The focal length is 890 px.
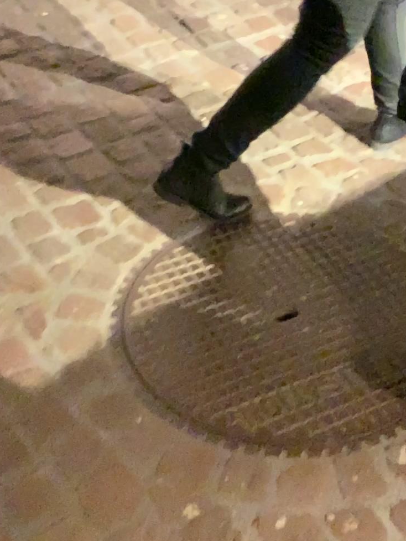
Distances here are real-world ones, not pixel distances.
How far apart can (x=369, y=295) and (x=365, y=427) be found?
1.20ft

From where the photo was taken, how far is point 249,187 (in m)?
2.21

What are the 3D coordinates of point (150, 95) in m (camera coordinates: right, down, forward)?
(-0.15, -0.50, 2.56)

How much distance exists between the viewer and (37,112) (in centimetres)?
246

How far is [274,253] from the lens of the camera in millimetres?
2018

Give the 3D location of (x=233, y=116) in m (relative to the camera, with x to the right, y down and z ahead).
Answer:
(0.06, -0.33, 1.90)

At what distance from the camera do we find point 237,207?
2.14 meters

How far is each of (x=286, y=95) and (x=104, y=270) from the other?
1.81 ft

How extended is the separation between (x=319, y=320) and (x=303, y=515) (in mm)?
481

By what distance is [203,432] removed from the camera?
5.35 ft

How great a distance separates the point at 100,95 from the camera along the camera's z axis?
254cm

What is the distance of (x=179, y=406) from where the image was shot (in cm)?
168

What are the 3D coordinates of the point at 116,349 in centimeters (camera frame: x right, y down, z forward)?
(-17, 16, 179)

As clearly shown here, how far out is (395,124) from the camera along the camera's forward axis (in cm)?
224

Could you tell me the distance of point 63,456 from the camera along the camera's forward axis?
158cm
